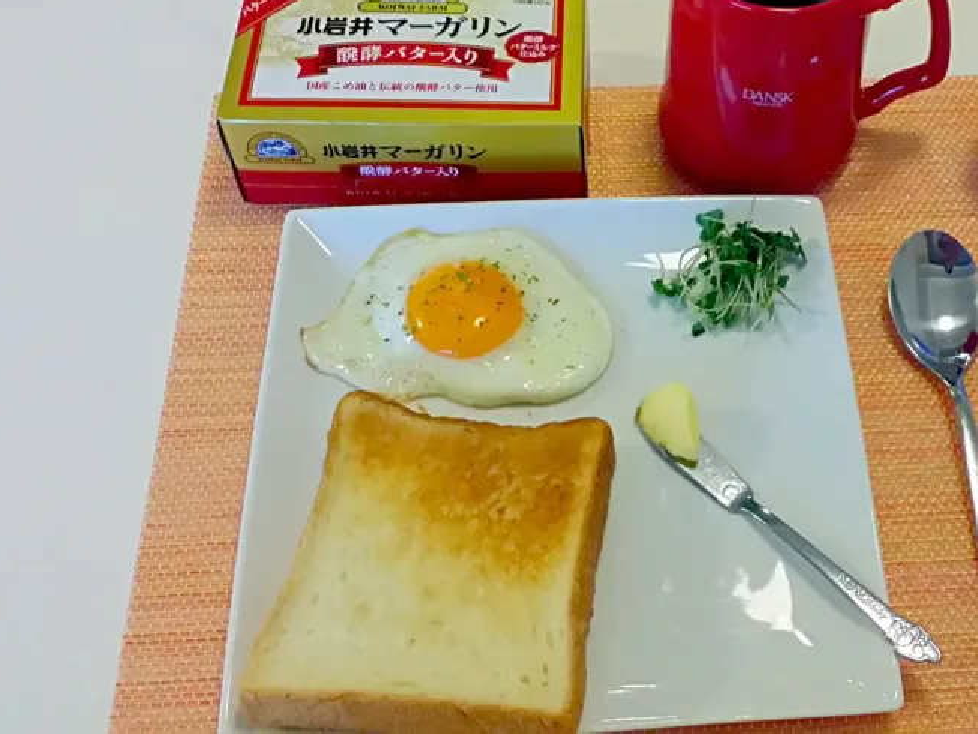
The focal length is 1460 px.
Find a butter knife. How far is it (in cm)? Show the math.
Position in the image: (831, 571)
Endpoints: (648, 439), (936, 661)
Apparent span = sqrt((936 - 648)^2 + (661 - 439)^2) = 364 px
Real span ≈ 11.5 cm
Distance from the camera = focal length * real span / apparent span = 1460 * 11.5 / 364 = 46.1 cm
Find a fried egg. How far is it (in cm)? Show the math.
Position in the image: (464, 321)
Endpoints: (302, 330), (611, 324)
Apparent span = sqrt((611 - 302)^2 + (330 - 324)^2) = 309 px
Real span ≈ 10.6 cm
Distance from the camera = focal length * real span / apparent span = 1460 * 10.6 / 309 = 50.1 cm
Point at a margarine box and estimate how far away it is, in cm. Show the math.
Position in the image: (407, 81)
Endpoints: (224, 87), (584, 75)
Apparent span = sqrt((584 - 224)^2 + (87 - 75)^2) = 360 px
Real span ≈ 13.0 cm
Distance from the camera = focal length * real span / apparent span = 1460 * 13.0 / 360 = 52.7 cm
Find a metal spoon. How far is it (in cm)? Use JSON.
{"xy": [947, 351], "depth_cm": 52.1}
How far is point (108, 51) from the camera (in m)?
0.595
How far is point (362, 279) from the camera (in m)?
0.513
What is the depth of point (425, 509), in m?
0.467
